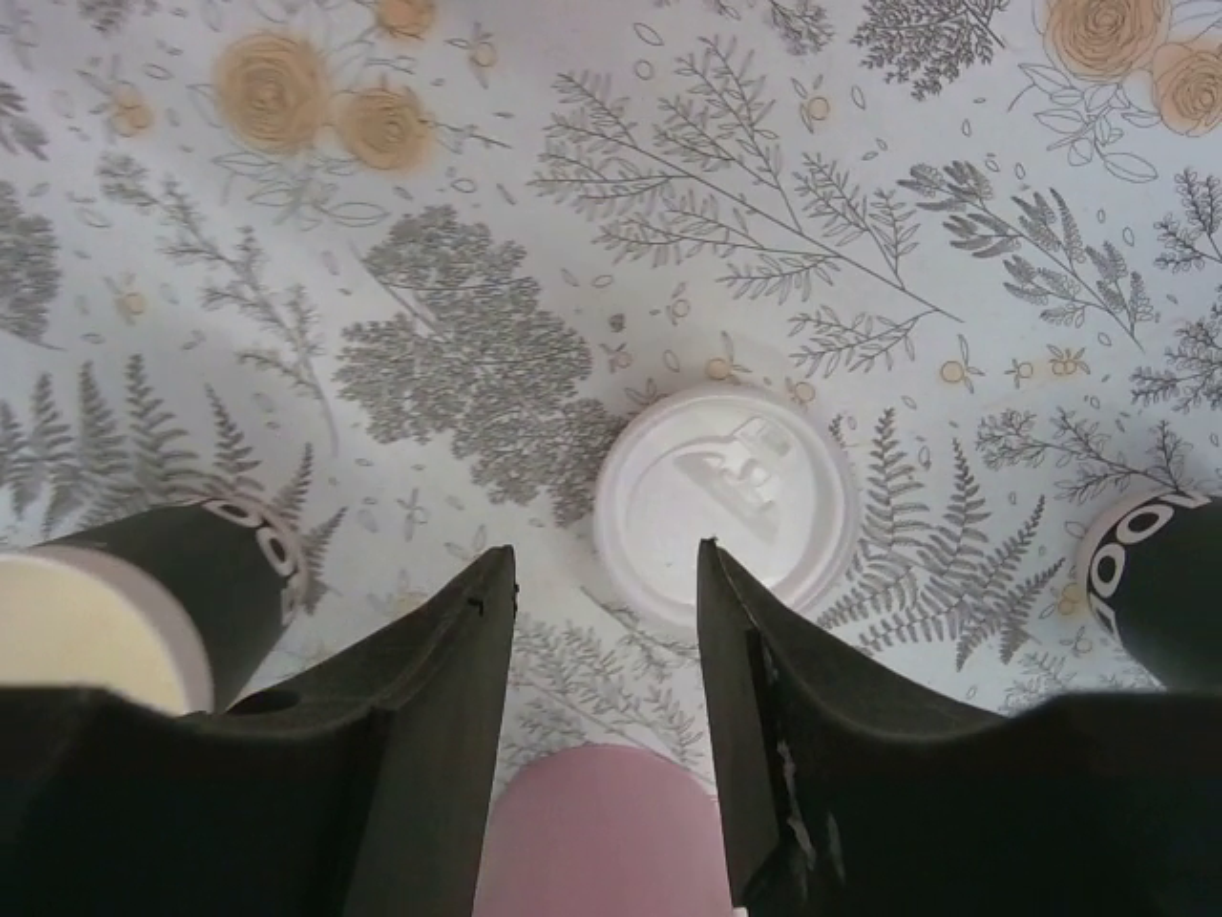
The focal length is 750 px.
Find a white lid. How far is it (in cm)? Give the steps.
Position in the image: (718, 463)
Edge pixels: (595, 522), (850, 485)
Apparent size = sqrt((850 - 595)**2 + (522 - 485)**2) = 258 px
Actual size ~ 9.2 cm
Distance = focal length * actual size / apparent size = 750 * 9.2 / 258 = 26.7 cm
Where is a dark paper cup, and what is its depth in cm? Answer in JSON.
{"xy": [159, 606], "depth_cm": 19.6}
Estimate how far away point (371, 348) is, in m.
0.281
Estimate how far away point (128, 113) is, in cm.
26.3
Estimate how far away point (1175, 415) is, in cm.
28.4
